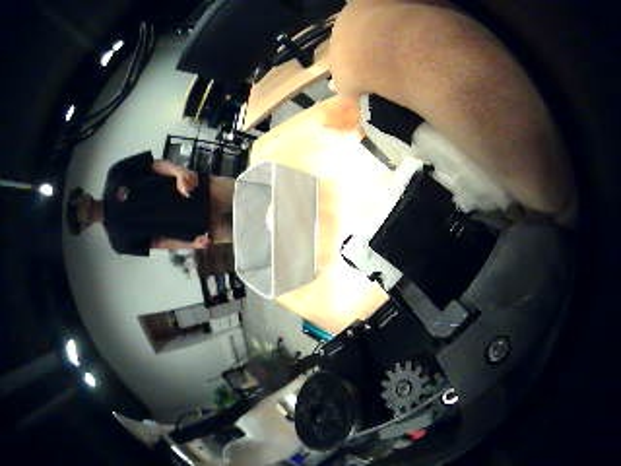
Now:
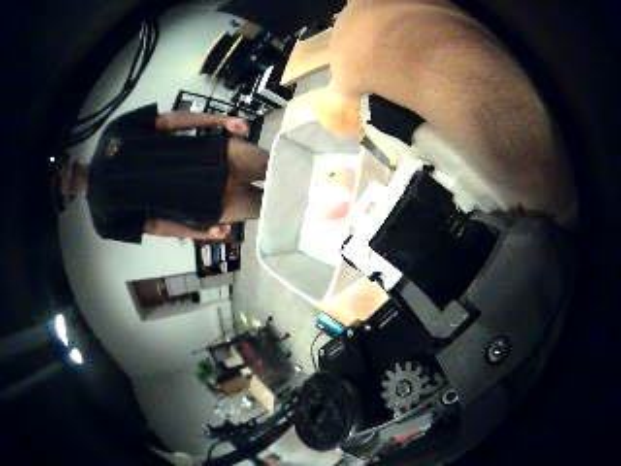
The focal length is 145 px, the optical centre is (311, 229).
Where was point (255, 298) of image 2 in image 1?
[264, 322]
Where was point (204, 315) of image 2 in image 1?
[217, 344]
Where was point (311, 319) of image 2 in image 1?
hidden
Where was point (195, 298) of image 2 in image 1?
[206, 328]
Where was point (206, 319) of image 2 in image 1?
[219, 348]
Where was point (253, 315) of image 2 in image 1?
[265, 339]
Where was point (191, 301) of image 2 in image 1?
[202, 332]
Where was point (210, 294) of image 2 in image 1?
[221, 323]
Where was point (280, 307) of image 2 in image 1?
[287, 327]
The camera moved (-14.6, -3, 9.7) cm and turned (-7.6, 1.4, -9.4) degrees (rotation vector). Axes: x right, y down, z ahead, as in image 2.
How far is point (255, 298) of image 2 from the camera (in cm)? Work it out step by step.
In image 1: (264, 322)
Lens distortion: too large to triangulate
Depth by eye ≈ 229.1 cm
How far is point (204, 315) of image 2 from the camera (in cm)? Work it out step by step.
In image 1: (217, 344)
Lens distortion: too large to triangulate
Depth by eye ≈ 241.3 cm
